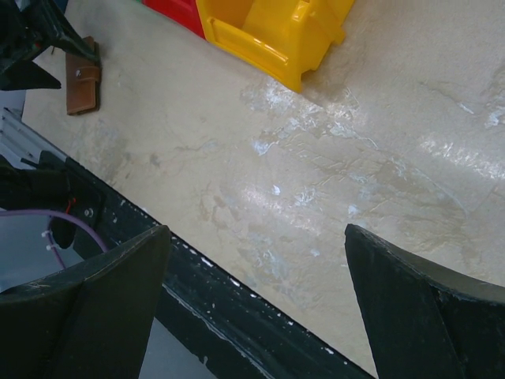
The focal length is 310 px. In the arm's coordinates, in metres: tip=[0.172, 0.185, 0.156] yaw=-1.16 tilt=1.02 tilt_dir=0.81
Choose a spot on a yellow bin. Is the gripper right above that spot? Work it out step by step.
Yellow bin: at (255, 39)
Where the gripper would land: (347, 218)
Gap right in the picture ≈ -0.061 m
Gap up in the picture ≈ 0.153 m
Picture right, in the arm's axes = (cos(yaw), sin(yaw)) = (cos(-1.16), sin(-1.16)) = (0.399, -0.917)
Picture up, in the arm's axes = (-sin(yaw), cos(yaw)) = (0.917, 0.399)
Move = gap right × picture right + gap up × picture up = -0.061 × (0.399, -0.917) + 0.153 × (0.917, 0.399) = (0.116, 0.117) m
New position = tip + move = (0.172, 0.185) + (0.116, 0.117) = (0.288, 0.302) m
Distance to move = √(0.116² + 0.117²) = 0.165 m
Lined up (within 0.02 m)? 0.165 ≥ 0.02, so no
